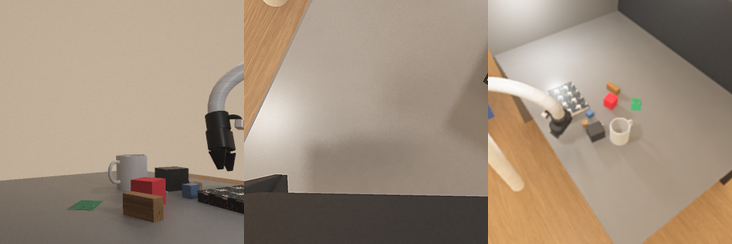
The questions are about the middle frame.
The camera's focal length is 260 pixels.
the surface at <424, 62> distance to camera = 17 cm
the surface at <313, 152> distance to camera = 16 cm
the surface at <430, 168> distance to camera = 17 cm
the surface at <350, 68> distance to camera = 16 cm
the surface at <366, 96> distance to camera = 16 cm
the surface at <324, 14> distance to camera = 16 cm
